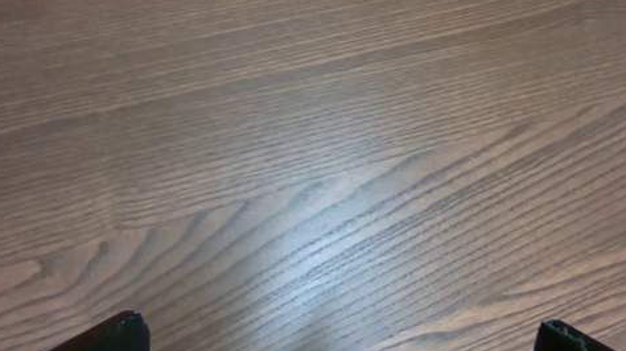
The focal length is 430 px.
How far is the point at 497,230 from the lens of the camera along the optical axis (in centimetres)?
31.8

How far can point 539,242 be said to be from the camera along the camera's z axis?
0.320 m

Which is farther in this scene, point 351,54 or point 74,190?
point 351,54

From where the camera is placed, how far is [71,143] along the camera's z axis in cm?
30.1

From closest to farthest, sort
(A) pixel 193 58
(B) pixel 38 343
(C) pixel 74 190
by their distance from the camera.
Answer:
(B) pixel 38 343 → (C) pixel 74 190 → (A) pixel 193 58

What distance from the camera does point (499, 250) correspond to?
31.4cm

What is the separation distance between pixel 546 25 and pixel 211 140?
1.037 ft

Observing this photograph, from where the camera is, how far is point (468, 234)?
0.315 metres

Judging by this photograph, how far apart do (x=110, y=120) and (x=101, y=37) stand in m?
0.067

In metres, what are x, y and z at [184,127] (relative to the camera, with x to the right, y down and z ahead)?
(-0.091, -0.034, 0.314)

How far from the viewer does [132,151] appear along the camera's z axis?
304 millimetres

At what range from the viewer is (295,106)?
0.329 meters

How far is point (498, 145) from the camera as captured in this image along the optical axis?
34.0 centimetres

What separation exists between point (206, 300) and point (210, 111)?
0.133 metres

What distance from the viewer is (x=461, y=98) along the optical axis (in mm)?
348

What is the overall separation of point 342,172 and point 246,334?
0.130 meters

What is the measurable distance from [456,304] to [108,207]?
24.7cm

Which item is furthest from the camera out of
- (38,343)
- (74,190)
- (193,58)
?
(193,58)

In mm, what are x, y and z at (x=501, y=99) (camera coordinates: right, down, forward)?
(159, -64, 352)

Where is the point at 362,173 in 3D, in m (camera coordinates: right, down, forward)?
(0.037, -0.001, 0.319)

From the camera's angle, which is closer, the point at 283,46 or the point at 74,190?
the point at 74,190

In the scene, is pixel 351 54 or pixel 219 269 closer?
pixel 219 269

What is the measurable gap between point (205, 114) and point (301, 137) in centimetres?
7.2
